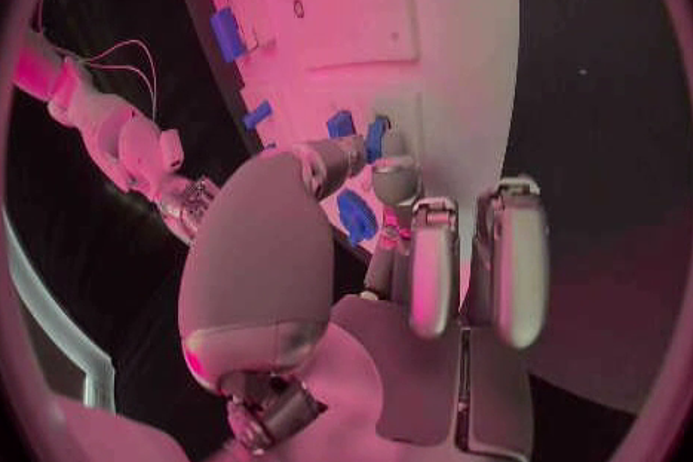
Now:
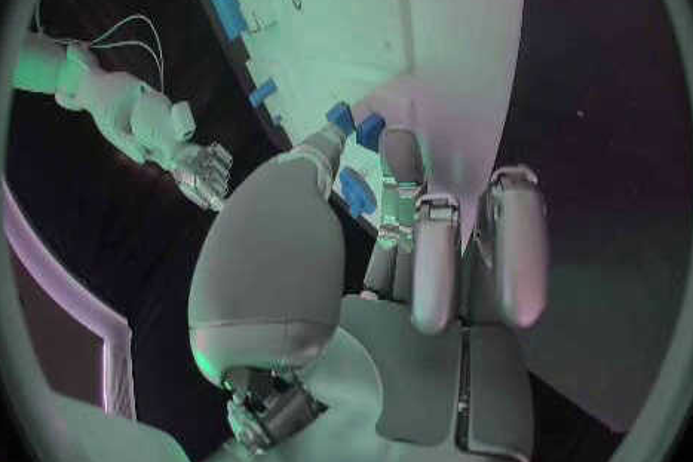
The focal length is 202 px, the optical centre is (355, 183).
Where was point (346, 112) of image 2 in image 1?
[347, 119]
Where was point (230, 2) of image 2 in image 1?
[229, 23]
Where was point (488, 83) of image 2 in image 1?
[494, 59]
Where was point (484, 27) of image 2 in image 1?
[486, 4]
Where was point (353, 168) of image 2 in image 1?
[353, 189]
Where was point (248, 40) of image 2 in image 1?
[244, 65]
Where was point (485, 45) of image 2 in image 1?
[488, 21]
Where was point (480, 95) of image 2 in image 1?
[487, 73]
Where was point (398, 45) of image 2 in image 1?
[404, 33]
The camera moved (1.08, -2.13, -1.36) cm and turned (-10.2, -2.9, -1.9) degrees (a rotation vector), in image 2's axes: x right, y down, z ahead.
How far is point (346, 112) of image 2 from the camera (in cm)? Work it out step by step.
Match in image 1: (347, 119)
Lens distortion: too large to triangulate
Depth ≈ 15.8 cm
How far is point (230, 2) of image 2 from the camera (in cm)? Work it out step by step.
Match in image 1: (229, 23)
Lens distortion: too large to triangulate
Depth ≈ 18.8 cm
